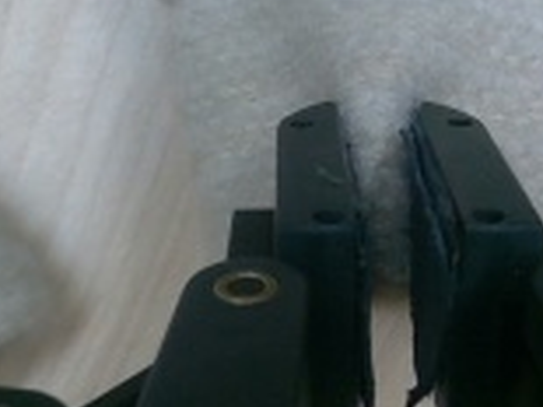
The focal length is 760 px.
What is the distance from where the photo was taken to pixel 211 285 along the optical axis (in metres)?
0.076

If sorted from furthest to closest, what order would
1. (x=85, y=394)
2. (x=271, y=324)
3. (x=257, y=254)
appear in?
1. (x=85, y=394)
2. (x=257, y=254)
3. (x=271, y=324)

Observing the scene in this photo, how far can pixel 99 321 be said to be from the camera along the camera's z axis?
15.3 centimetres

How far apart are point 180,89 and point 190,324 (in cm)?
9.4

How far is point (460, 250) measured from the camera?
0.268ft

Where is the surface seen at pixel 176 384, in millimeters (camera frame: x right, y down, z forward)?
(-8, 15, 63)

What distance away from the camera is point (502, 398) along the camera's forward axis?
0.276 ft

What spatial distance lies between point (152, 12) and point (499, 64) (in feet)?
0.251

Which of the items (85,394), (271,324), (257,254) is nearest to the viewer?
(271,324)

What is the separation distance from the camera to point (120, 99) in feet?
0.529

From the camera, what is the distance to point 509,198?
0.086 m

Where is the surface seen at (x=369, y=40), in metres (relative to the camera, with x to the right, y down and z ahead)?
(0.016, -0.026, 0.122)

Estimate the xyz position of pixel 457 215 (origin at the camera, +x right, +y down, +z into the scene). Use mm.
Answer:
(21, 1, 84)

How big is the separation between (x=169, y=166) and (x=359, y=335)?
0.082m

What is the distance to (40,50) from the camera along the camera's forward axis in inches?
6.45

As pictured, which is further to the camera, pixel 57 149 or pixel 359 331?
pixel 57 149

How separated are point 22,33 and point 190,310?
0.112 m

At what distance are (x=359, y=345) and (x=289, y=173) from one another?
2.3 cm

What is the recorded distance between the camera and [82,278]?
0.155 metres

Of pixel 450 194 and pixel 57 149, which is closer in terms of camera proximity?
pixel 450 194

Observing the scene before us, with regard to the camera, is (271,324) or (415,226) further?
(415,226)

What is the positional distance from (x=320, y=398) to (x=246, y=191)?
0.180ft

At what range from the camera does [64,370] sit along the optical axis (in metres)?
0.152
